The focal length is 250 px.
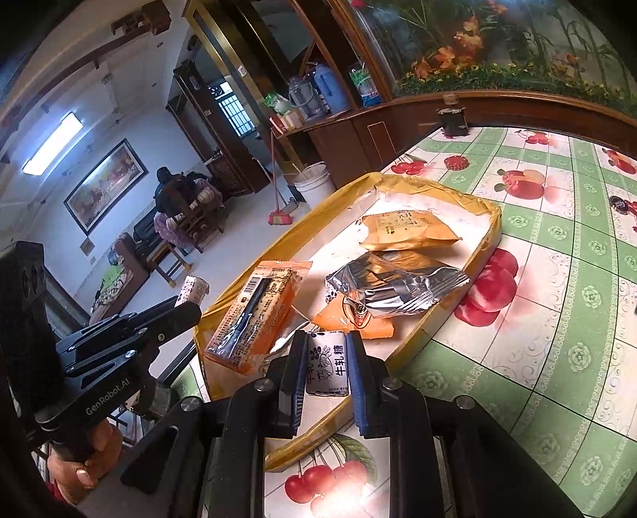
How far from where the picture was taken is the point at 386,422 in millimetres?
66

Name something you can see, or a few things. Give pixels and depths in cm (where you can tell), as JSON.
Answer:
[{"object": "yellow pack", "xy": [406, 229], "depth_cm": 18.6}, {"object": "dark jar", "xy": [453, 118], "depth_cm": 36.8}, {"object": "green-and-white fruit-pattern cloth", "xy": [557, 319]}, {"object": "orange packet", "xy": [350, 319], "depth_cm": 18.6}, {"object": "silver pack", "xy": [394, 285], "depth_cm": 15.5}]

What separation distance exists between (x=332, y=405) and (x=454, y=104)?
0.540m

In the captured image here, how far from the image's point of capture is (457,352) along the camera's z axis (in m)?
0.151

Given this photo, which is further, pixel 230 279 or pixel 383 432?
pixel 230 279

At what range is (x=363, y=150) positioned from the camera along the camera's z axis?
129.0 centimetres

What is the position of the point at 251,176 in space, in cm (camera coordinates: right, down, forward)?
(-112.1, -149.5, 342.6)

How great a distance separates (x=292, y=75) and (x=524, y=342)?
2280 mm

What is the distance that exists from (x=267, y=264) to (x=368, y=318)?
0.122 metres

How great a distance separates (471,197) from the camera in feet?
0.646

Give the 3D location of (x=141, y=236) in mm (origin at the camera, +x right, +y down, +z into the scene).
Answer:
(-3330, -700, 3509)

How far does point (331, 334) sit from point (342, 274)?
0.084 m

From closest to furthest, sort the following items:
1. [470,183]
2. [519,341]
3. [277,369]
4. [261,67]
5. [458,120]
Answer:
[277,369], [519,341], [470,183], [458,120], [261,67]

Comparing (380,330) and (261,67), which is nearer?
(380,330)

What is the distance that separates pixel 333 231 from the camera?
30.4 cm

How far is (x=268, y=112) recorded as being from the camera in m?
1.632

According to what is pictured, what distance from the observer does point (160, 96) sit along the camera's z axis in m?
2.964

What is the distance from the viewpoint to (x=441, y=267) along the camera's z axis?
154 millimetres
